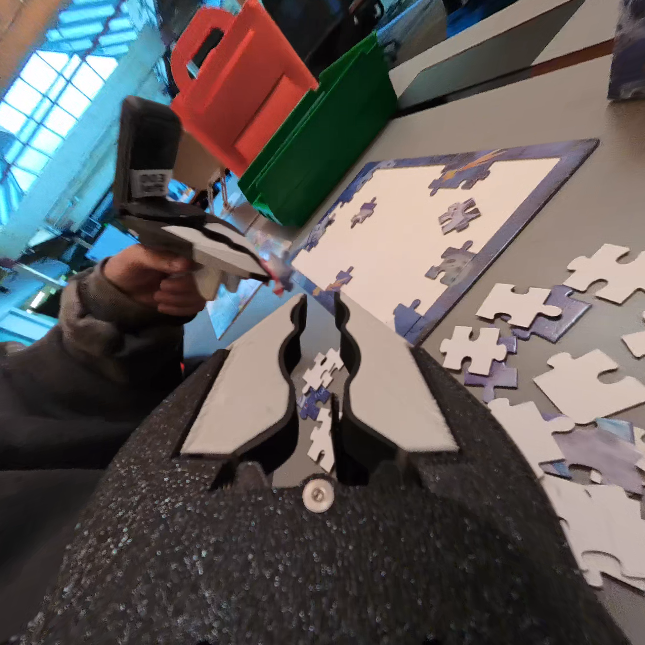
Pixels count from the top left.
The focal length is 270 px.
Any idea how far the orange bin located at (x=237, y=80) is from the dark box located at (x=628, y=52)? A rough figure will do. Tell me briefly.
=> They're about 65 centimeters apart.
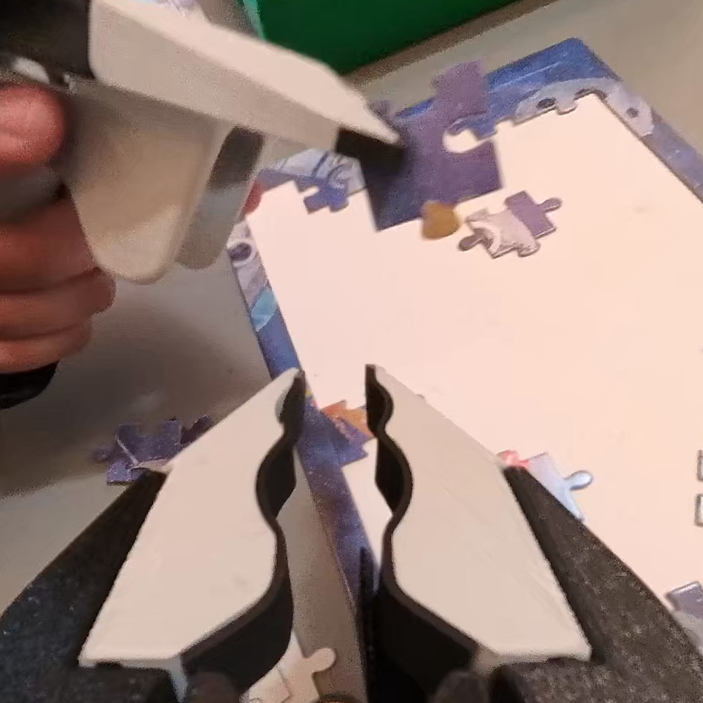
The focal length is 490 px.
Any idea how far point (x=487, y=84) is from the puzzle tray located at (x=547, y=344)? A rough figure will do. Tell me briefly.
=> They're about 16 centimeters apart.
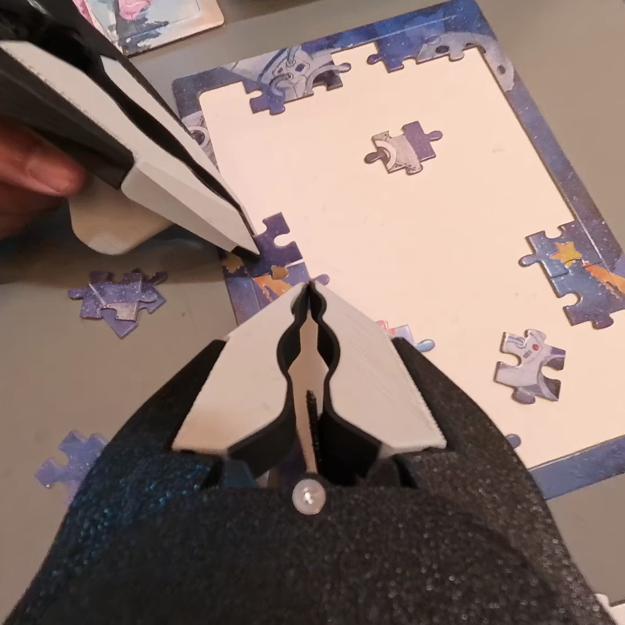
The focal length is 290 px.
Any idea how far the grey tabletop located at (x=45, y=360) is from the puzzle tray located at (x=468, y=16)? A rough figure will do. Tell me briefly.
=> They're about 34 centimeters apart.
